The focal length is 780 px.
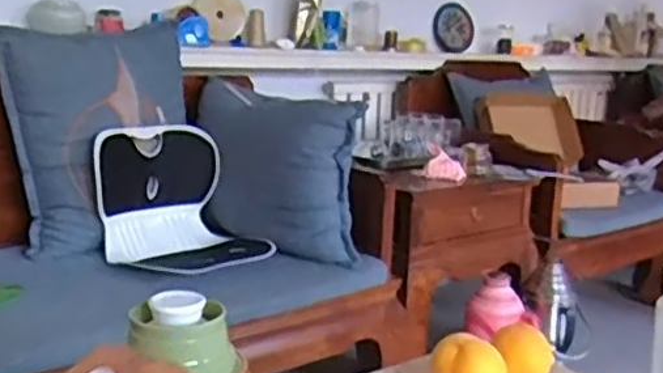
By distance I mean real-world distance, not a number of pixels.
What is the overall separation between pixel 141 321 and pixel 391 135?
1.885 meters

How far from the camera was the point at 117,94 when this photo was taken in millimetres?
1846

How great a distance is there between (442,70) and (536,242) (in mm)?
730

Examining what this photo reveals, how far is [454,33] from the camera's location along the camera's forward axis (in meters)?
2.845

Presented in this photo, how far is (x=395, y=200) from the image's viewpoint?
6.253ft

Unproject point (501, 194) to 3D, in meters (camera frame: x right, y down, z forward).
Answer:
(0.466, 0.022, 2.145)

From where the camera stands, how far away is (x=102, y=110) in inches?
71.74

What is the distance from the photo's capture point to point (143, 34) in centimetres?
188.8

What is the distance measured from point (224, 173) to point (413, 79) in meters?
0.991

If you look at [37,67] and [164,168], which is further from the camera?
[164,168]

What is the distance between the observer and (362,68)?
2.580 metres

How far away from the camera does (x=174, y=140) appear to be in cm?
191.9

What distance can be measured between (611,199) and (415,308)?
87.5 centimetres

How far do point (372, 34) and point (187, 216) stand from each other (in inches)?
39.87

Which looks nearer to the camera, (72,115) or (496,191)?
(72,115)

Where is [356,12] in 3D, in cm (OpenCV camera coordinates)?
(8.2, -57.7, 259.5)

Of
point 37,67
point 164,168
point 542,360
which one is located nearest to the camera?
point 542,360

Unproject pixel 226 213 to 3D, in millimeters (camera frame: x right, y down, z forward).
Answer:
(-270, 71, 2010)

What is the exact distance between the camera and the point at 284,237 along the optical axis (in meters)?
1.922

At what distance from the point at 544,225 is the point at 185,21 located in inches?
46.68

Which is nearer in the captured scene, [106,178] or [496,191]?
[106,178]

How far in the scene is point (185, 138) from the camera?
1.933 m

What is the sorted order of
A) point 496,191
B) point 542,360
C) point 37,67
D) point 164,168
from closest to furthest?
1. point 542,360
2. point 37,67
3. point 164,168
4. point 496,191
